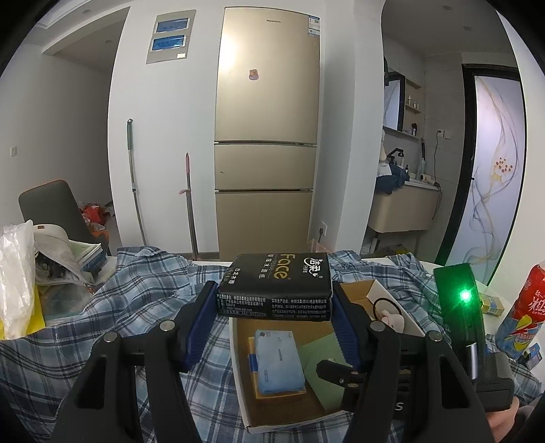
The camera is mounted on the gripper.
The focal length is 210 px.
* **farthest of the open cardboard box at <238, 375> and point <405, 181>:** point <405, 181>
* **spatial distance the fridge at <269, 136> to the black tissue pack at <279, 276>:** 97.2 centimeters
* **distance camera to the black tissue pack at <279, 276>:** 11.3 centimeters
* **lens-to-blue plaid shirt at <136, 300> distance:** 25.3 centimeters
